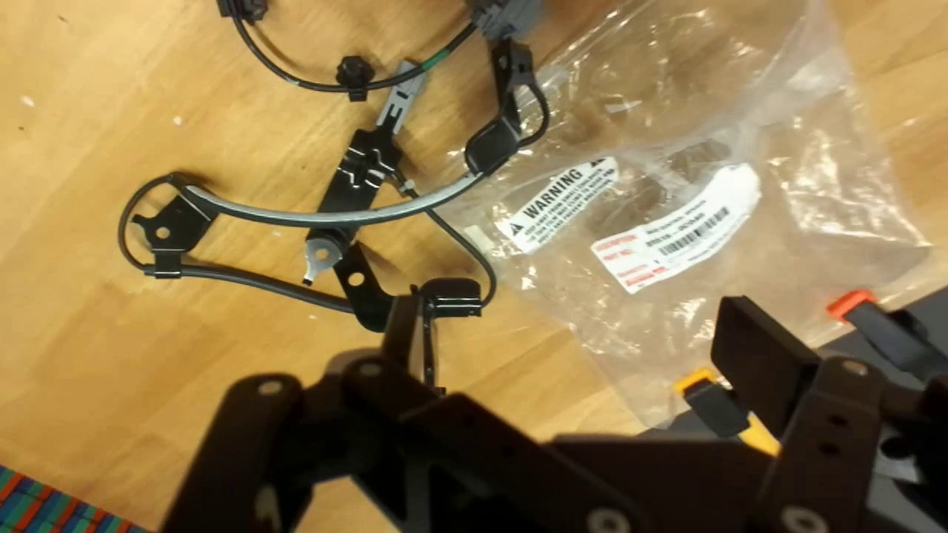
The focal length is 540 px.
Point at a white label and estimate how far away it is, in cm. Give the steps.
Pixel: (646, 254)
Endpoints: (612, 273), (759, 187)
Apparent size = √((759 - 612)² + (273 - 187)²) = 170 px
Actual size ≈ 10.3 cm
Depth = focal length · actual size / apparent size = 540 · 10.3 / 170 = 32.7 cm
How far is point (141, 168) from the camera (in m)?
0.34
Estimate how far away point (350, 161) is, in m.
0.32
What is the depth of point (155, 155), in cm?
33.8
